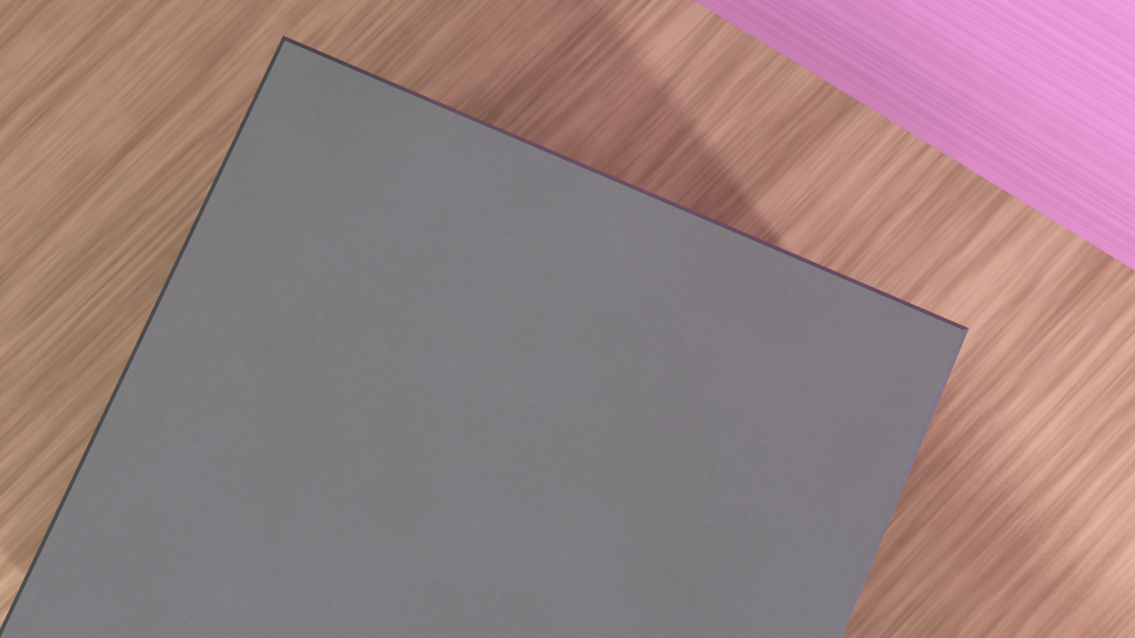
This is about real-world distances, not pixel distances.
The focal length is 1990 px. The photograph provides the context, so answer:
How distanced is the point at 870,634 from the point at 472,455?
105mm

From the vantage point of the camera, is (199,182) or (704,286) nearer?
(704,286)

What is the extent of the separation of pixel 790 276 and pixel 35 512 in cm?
15.5

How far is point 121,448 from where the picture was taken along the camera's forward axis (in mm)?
296

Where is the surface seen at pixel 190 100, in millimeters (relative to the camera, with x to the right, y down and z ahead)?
(-72, -42, 381)

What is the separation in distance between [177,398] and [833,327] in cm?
9.9

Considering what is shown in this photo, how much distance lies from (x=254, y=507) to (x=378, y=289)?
37 mm

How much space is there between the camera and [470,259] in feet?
0.986

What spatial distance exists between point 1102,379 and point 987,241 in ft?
0.110

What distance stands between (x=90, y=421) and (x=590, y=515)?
0.120 m

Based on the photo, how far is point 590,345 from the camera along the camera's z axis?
0.299 meters

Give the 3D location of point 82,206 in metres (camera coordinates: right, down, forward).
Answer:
(-0.092, -0.021, 0.378)

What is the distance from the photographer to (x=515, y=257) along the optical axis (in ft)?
0.987

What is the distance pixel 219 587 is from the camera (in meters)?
0.293

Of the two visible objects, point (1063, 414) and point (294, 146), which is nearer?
point (294, 146)

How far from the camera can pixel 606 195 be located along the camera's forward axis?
11.90 inches

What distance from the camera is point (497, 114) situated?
1.249 ft

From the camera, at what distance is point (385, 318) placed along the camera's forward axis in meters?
0.299

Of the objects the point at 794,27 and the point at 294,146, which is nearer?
the point at 294,146

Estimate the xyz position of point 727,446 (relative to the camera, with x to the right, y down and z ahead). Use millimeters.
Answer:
(24, 19, 296)

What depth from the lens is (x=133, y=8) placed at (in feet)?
1.260
